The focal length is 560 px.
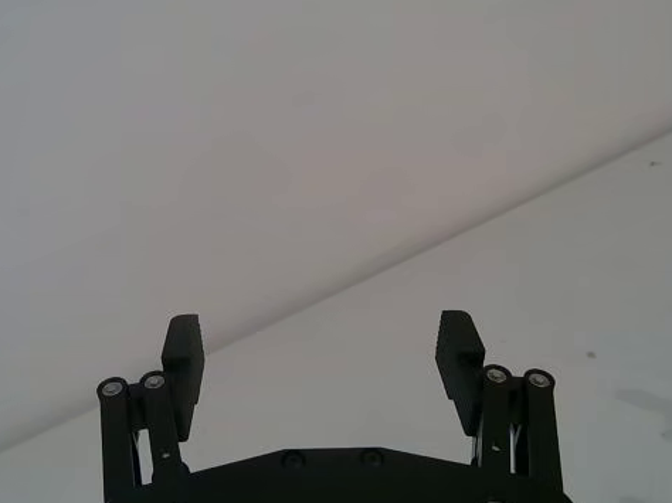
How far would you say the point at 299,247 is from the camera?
0.361 metres

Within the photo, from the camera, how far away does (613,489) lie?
23.1 centimetres

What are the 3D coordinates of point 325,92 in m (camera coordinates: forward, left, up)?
(0.336, 0.007, 0.095)

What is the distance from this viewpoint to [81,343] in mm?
298

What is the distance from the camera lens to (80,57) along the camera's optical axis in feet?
0.818

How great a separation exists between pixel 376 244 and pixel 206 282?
0.420 ft

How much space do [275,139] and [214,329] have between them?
0.395 ft

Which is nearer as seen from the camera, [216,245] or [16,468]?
[16,468]

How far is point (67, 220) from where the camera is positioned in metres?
0.274

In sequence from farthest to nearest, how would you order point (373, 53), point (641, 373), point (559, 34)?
point (559, 34) > point (373, 53) > point (641, 373)

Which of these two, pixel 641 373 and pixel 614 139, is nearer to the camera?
pixel 641 373

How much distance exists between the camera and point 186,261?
31.9cm

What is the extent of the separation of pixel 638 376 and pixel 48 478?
29.0 centimetres

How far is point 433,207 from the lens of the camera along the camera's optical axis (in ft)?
1.384

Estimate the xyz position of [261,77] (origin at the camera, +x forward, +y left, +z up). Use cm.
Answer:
(30.8, 4.1, 9.6)

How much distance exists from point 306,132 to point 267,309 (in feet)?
0.373

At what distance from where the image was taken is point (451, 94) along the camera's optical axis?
15.62 inches

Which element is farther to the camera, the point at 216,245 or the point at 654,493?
the point at 216,245

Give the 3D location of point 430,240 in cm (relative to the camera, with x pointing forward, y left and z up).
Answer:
(42.8, -7.1, 0.8)

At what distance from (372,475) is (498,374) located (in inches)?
2.07

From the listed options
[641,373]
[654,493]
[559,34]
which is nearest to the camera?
[654,493]

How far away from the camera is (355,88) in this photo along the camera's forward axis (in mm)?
347

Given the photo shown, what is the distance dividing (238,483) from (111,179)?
22.3 cm
